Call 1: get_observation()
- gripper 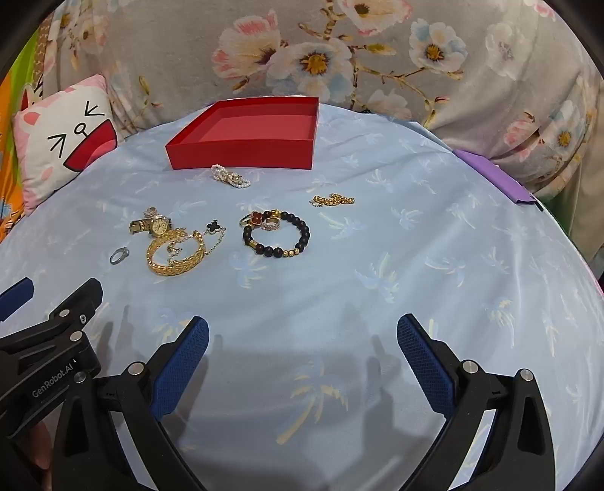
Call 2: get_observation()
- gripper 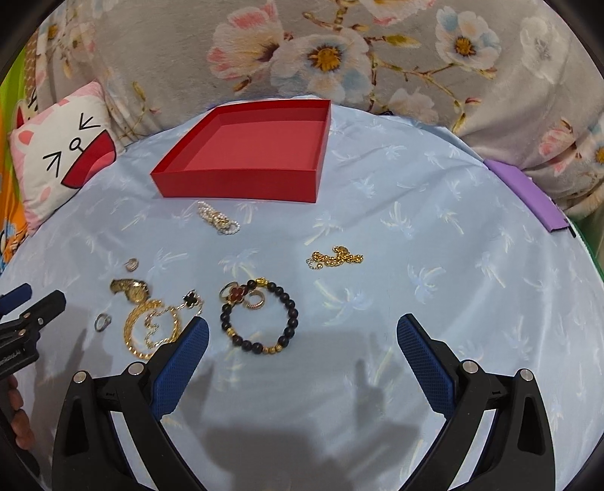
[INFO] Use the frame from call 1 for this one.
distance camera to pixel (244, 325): 5.9 inches
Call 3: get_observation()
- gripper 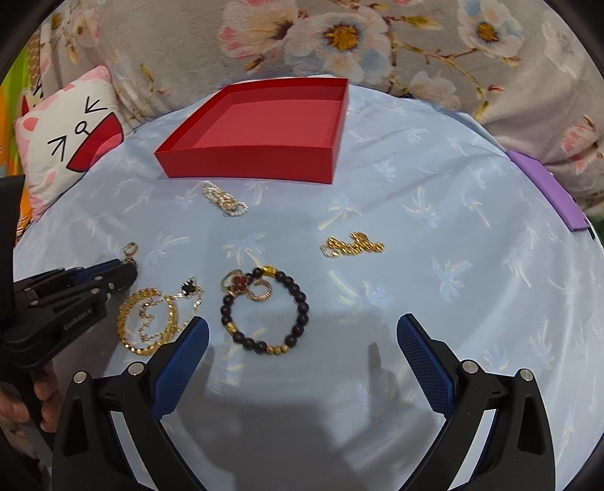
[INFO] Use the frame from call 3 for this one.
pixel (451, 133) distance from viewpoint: 12.4 inches
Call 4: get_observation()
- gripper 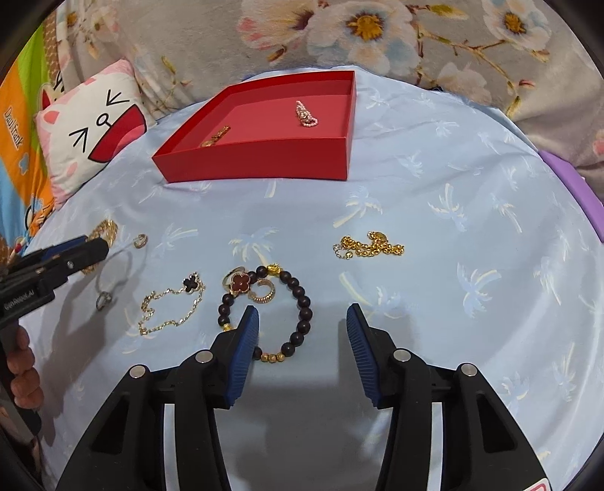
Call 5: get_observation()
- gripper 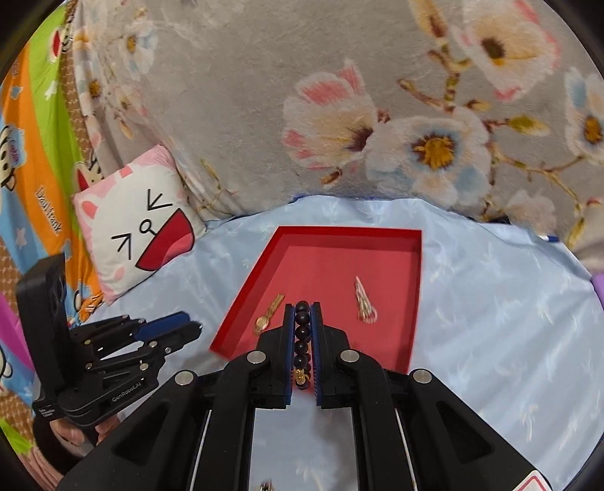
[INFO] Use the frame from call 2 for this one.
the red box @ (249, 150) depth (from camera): 14.1 inches
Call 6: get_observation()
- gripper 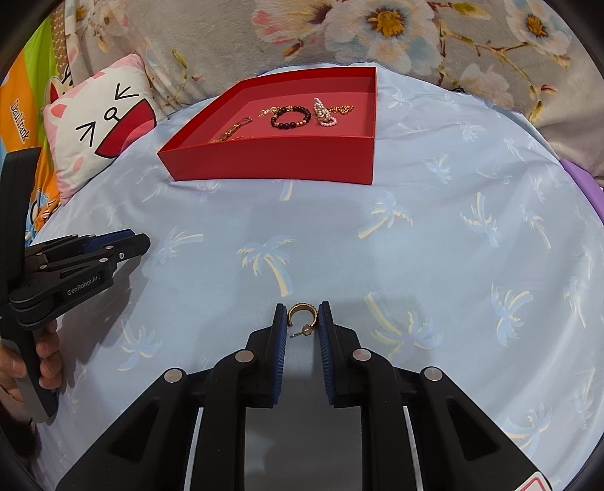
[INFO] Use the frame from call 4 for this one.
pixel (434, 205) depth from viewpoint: 7.3 inches
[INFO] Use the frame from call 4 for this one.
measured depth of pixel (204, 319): 5.8 inches
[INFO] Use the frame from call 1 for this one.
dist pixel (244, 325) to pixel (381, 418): 4.2 inches
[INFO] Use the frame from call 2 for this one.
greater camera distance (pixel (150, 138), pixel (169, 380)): pixel (150, 138)
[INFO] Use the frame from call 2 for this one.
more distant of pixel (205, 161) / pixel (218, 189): pixel (205, 161)
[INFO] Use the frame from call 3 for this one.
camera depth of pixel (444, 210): 8.5 inches
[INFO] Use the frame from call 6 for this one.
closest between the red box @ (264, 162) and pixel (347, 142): pixel (347, 142)
